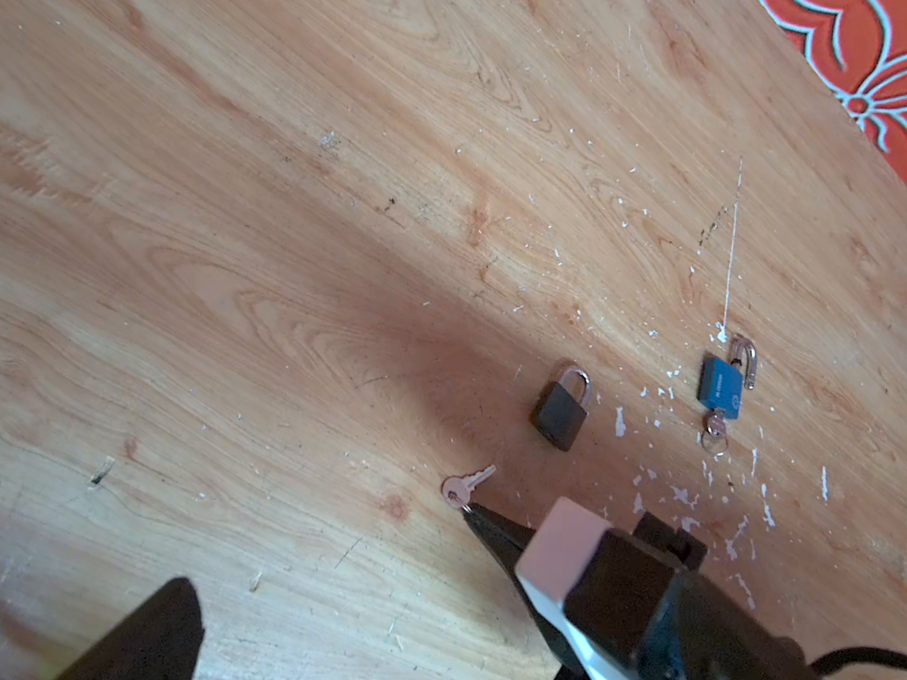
Moving sideways, through which edge could the lock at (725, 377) leave the frame after the shorter trip: left or right?
Right

If the camera pans left, does the lock leave the frame earlier or later than whatever is at the centre right now?
Earlier

